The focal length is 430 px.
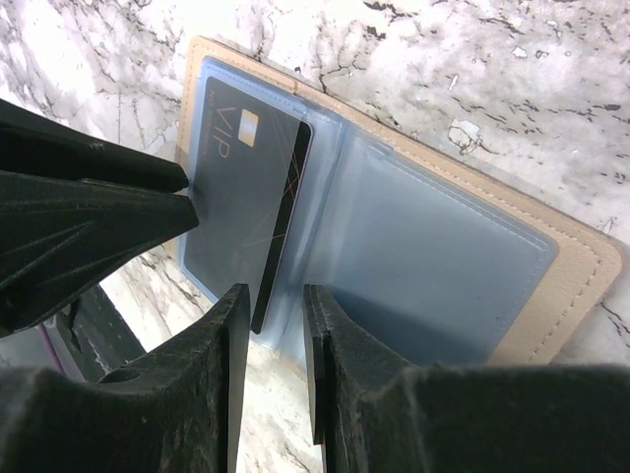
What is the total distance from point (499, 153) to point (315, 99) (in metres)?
0.061

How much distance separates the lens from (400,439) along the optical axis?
39mm

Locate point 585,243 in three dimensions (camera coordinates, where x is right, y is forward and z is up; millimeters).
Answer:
(59, 95, -2)

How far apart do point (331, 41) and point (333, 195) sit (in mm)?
47

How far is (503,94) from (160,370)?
0.311ft

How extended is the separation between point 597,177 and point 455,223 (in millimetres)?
32

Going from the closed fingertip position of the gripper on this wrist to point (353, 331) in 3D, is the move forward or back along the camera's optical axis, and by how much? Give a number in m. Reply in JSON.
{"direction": "back", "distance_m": 0.050}

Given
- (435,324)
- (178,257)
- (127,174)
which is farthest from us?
(178,257)

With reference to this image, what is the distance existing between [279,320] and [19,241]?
0.310 ft

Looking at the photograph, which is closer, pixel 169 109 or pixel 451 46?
pixel 451 46

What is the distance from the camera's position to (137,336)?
283 mm

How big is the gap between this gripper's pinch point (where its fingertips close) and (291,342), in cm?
3.1

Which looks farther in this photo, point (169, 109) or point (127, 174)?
point (169, 109)

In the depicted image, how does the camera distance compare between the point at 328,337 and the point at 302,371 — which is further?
the point at 302,371

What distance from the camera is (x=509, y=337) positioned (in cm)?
10.8

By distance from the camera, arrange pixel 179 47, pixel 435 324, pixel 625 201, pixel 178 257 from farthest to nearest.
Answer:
pixel 178 257
pixel 179 47
pixel 435 324
pixel 625 201

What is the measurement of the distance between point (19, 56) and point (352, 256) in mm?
355

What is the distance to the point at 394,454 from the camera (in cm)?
4.1

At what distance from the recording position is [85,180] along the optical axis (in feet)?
0.480

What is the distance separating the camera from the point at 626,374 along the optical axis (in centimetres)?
3.5

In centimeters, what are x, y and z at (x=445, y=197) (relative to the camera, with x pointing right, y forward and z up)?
(3.4, 11.3, 1.0)

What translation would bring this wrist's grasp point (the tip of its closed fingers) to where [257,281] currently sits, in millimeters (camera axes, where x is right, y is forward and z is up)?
(-10, 17, 2)

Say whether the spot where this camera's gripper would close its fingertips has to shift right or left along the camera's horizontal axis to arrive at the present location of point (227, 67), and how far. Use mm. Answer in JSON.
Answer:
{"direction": "left", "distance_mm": 20}

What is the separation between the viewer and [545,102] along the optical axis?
3.77 inches

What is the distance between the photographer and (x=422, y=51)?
0.367ft

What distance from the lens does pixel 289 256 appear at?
6.03 inches

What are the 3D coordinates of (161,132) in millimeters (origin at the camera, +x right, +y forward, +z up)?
(-76, 207, 51)
